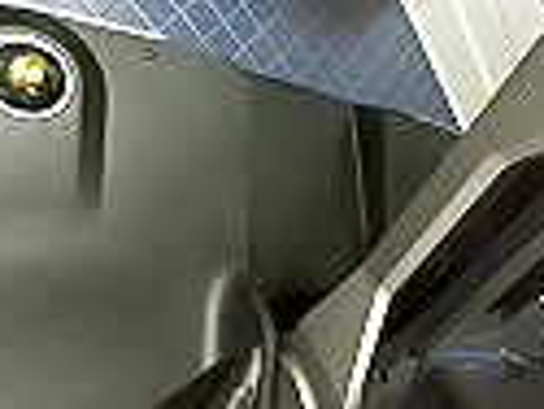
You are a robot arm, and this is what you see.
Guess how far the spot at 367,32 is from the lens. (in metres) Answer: Approx. 0.838 m.
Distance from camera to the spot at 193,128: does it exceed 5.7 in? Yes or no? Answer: Yes.
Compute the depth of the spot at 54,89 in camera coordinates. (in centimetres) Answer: Approx. 27.1 cm.
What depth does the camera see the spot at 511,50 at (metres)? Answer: Approx. 0.830 m.
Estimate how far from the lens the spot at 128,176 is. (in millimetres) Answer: Approx. 306 mm.
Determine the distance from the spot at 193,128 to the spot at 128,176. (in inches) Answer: Approx. 2.7 in.
